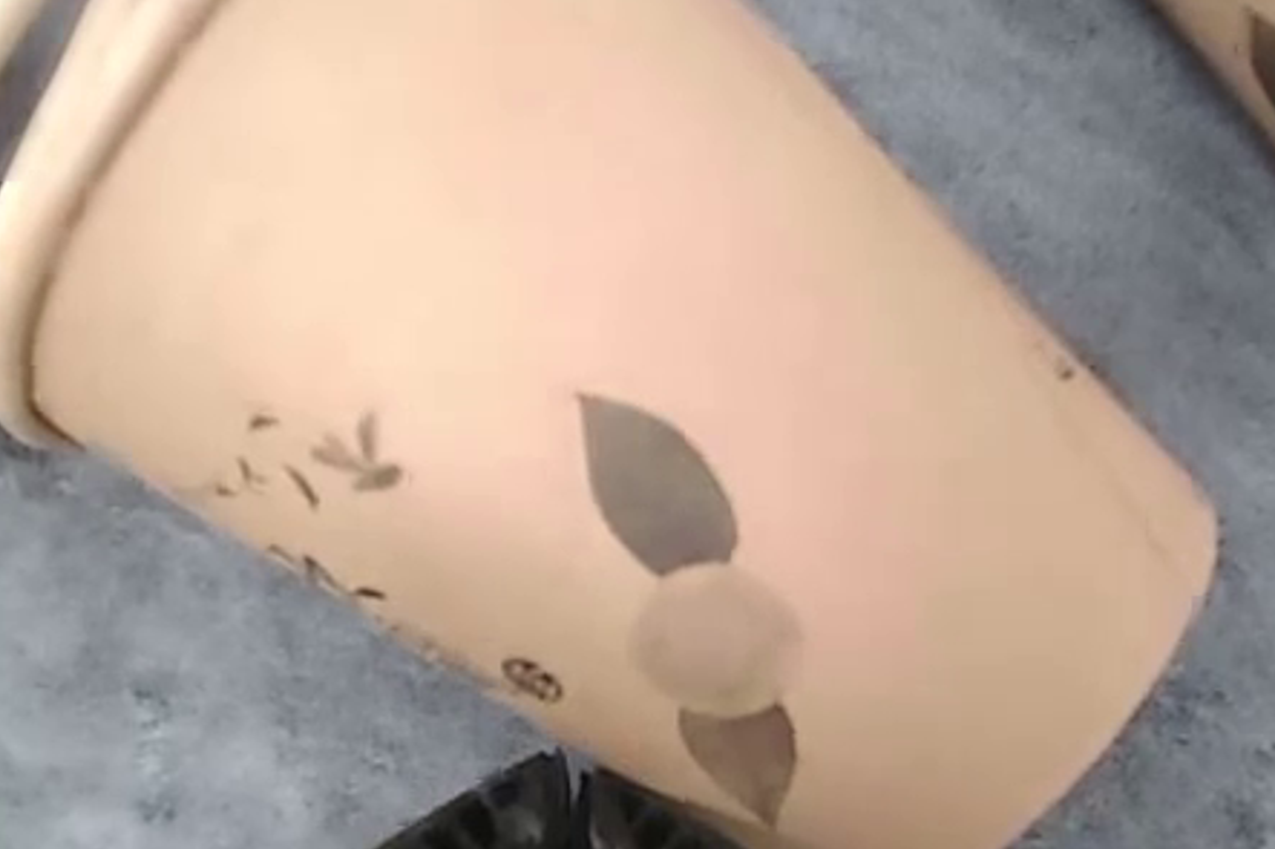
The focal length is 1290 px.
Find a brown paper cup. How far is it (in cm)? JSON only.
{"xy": [482, 277], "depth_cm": 10.1}
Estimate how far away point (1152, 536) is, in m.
0.118
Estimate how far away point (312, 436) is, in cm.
10.6
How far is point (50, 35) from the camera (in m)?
0.156
